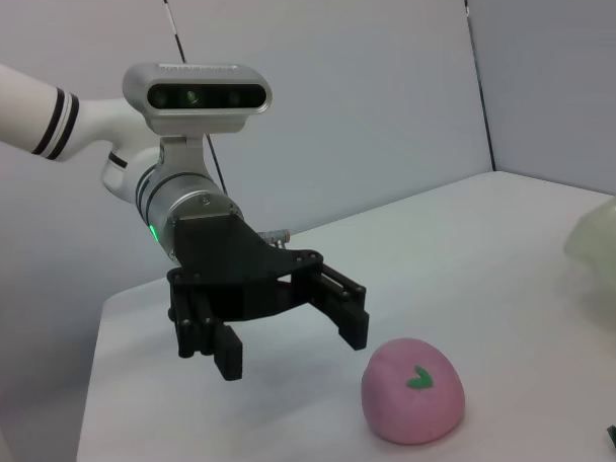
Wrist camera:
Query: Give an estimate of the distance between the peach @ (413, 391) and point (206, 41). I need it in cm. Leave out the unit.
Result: 55.6
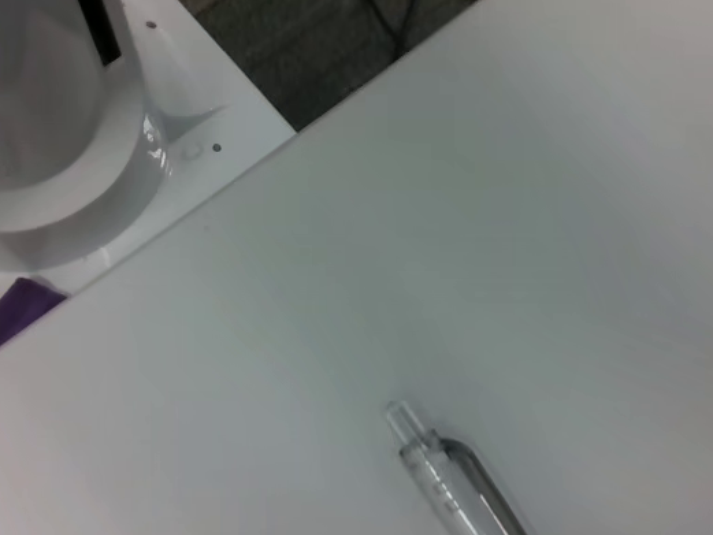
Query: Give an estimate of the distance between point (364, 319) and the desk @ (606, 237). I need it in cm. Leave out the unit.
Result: 7.2
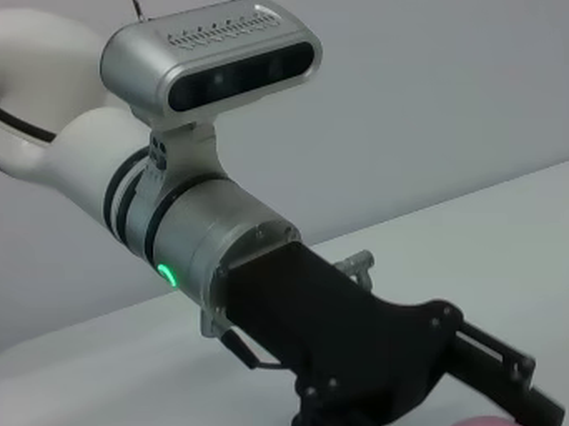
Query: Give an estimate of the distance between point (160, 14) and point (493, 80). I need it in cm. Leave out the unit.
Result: 28.8
